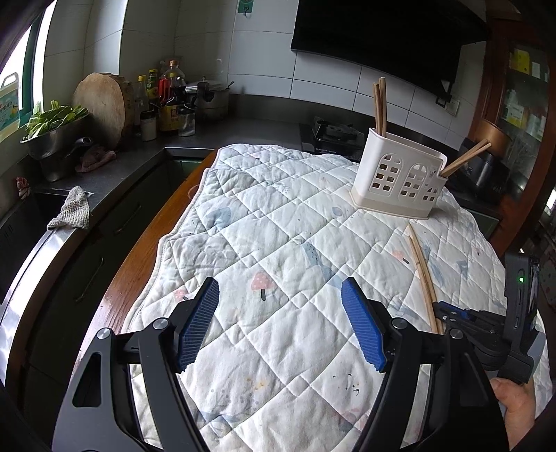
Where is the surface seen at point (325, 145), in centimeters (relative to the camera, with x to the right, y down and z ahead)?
(16.6, -29.2, 73.6)

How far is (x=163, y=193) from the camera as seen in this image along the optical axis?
0.64m

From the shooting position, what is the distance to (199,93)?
0.65 meters

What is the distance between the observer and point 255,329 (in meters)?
0.19

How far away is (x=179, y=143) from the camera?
61.8cm

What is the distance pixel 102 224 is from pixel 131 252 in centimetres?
22.0

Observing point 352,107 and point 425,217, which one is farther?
point 352,107

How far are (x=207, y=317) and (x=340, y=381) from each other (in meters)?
0.15

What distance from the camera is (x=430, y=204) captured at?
378mm

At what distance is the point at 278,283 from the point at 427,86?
1.22 metres

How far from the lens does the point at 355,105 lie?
0.95 meters

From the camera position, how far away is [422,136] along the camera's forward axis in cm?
97.5

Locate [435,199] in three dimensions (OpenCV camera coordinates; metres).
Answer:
(0.335, -0.056, 0.370)

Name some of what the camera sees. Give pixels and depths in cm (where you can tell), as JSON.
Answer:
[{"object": "round wooden board", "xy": [104, 108]}, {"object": "pot", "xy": [209, 101], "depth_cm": 73.5}, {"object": "rag", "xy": [71, 209]}, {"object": "holder", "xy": [400, 177], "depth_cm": 34.0}]

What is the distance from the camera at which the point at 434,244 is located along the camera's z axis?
334 mm

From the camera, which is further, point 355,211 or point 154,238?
point 355,211

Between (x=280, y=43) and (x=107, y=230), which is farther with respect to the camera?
(x=280, y=43)

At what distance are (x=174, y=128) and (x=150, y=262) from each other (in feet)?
2.07
